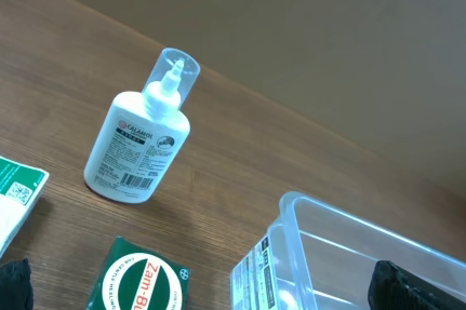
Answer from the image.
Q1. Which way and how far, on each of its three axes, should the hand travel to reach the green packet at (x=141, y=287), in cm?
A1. left by 4 cm, down by 11 cm, forward by 10 cm

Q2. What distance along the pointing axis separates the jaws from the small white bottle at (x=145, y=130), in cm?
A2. 17 cm

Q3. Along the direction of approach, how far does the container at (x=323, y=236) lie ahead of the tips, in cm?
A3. 16 cm

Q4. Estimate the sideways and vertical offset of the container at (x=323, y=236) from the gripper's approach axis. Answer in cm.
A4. right by 10 cm, down by 11 cm

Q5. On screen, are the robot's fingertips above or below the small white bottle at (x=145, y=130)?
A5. below

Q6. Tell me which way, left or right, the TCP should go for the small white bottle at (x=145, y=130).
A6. left

